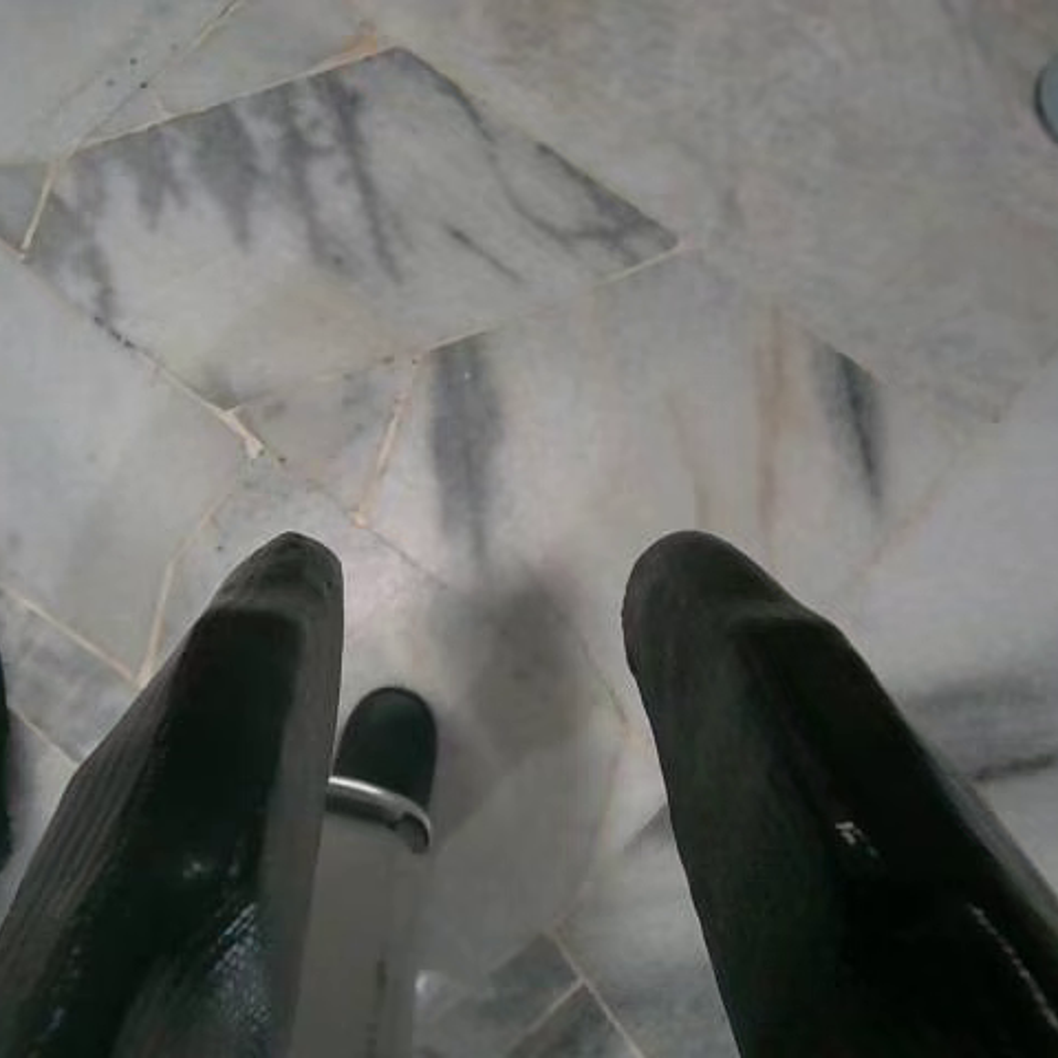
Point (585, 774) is 0.0 cm above the floor.
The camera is 65.4 cm above the floor.
